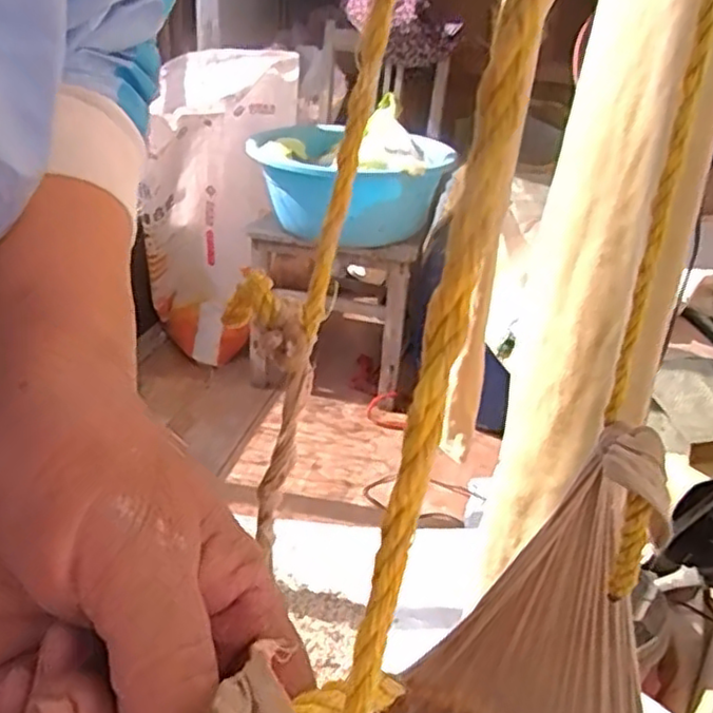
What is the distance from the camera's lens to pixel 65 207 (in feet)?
0.75

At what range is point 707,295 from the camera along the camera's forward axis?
1364mm

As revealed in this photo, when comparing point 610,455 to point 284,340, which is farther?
point 610,455

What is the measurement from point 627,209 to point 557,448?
14.4 cm

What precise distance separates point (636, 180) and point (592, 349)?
0.09m

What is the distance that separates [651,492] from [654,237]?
8.2 cm

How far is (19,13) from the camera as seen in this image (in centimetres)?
17.4

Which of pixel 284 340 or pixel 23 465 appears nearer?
pixel 23 465

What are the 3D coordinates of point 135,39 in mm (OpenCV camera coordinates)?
(-90, -129, 288)

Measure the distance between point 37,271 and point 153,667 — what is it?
0.380 ft

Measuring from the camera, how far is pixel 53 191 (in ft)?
0.75

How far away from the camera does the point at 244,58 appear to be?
172.6 cm

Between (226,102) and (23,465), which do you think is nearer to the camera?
(23,465)

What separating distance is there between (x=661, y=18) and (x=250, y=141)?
1398mm

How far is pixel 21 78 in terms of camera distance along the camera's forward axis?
183 mm

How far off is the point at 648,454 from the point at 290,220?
1.48 m

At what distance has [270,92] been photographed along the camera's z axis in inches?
71.83

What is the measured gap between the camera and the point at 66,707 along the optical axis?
0.14m

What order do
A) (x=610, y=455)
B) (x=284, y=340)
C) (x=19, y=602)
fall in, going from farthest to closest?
(x=610, y=455) → (x=284, y=340) → (x=19, y=602)

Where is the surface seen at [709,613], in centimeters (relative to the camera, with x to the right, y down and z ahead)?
(58.0, 42.2, 116.6)

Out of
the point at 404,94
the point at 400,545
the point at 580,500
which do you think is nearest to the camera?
the point at 400,545

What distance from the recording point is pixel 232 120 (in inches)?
71.25

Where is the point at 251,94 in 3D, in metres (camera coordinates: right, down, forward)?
(-0.269, -0.671, 1.816)
